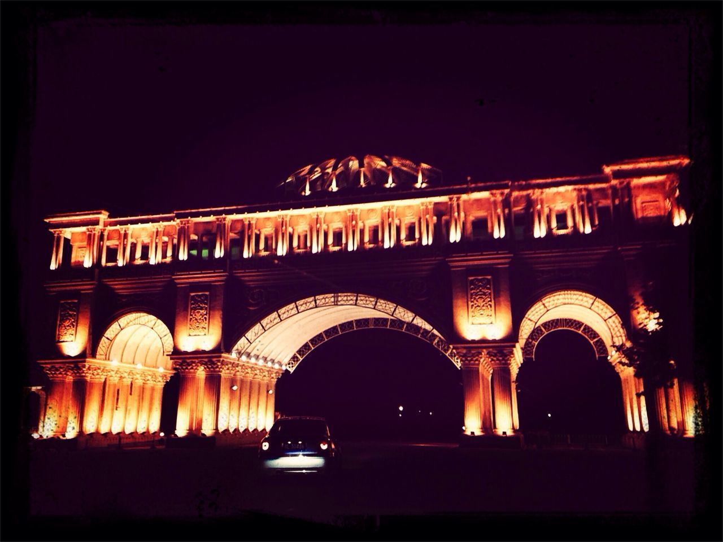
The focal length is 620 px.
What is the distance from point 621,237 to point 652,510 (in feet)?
64.7

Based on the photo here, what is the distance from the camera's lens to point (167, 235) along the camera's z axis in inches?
1390

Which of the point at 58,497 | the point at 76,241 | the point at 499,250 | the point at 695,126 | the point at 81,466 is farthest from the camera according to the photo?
the point at 76,241

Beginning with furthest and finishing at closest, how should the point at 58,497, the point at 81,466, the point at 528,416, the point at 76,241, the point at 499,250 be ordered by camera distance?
the point at 528,416 → the point at 76,241 → the point at 499,250 → the point at 81,466 → the point at 58,497

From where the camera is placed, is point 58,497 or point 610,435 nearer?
point 58,497

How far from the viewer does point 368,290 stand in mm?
31516

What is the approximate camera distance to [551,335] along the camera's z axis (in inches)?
1772

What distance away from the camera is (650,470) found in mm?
14906

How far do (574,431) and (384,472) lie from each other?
2830cm

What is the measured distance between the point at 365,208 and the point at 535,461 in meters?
16.7

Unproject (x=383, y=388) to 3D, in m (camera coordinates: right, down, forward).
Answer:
(1.68, 9.08, 47.81)

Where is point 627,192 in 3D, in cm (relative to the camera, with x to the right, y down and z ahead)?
(1262, -372, 2947)

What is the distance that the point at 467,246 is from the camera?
3061 cm

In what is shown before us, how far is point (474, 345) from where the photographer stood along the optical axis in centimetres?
2916

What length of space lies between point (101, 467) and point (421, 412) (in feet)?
100

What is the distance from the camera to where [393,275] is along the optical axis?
31438mm

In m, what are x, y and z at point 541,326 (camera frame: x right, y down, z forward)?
(10.26, 3.16, 35.28)

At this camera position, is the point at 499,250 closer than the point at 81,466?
No

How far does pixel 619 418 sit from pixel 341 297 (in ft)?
71.5

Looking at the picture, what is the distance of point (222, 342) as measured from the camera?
3238 cm

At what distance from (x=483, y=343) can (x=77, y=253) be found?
77.8 ft

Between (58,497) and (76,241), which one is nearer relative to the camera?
(58,497)

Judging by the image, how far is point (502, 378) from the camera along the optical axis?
28641 millimetres
